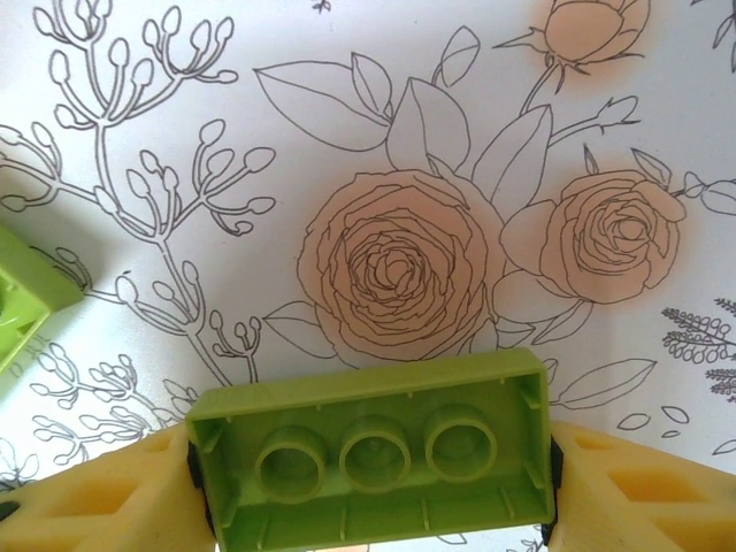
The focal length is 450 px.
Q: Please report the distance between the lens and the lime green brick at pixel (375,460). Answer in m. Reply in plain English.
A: It's about 0.085 m away.
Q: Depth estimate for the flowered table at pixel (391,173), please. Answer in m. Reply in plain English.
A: It's 0.084 m away.
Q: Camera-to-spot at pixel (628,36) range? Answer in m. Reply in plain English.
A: About 0.078 m.
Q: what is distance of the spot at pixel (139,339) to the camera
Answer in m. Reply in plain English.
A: 0.091 m from the camera.
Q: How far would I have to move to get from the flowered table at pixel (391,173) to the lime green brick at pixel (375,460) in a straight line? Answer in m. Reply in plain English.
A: Roughly 0.054 m.
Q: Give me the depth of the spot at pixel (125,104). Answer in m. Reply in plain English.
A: Its depth is about 0.081 m.
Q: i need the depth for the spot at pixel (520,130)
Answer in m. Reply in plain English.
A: I'd estimate 0.082 m.
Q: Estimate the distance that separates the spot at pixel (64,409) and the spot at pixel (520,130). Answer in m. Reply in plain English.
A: About 0.109 m.
